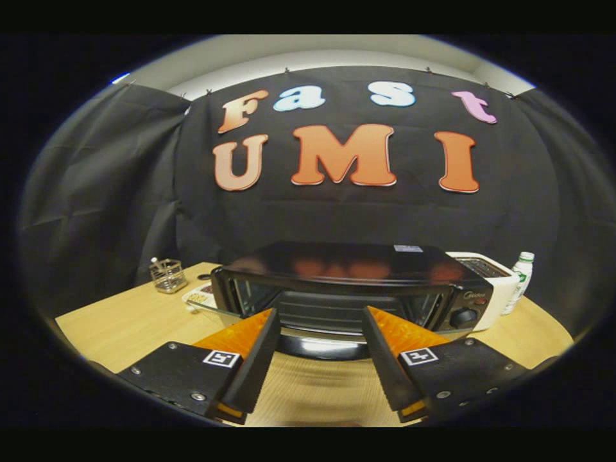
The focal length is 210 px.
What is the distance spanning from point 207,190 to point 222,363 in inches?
38.59

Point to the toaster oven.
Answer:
(348, 282)

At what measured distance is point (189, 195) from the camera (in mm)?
940

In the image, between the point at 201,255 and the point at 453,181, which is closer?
the point at 453,181

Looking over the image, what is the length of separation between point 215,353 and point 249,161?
0.840 metres

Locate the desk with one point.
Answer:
[123,324]

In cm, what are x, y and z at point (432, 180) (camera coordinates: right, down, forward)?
(41.6, -19.9, 58.8)

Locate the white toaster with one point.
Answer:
(492,276)

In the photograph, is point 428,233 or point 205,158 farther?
point 205,158

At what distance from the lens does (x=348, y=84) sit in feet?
1.986

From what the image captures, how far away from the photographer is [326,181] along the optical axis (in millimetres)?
701

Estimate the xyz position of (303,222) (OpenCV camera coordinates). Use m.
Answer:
(-0.015, -0.034, 0.756)

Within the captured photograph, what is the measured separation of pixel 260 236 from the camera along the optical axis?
827 mm

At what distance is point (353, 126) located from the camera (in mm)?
632

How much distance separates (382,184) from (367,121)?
273 millimetres

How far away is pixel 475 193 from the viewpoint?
543 millimetres

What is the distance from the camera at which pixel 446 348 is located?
6.4 cm

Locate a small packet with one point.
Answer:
[199,296]

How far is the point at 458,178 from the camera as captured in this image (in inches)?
21.86

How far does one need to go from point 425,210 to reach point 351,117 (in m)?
0.462

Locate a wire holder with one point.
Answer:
(168, 274)
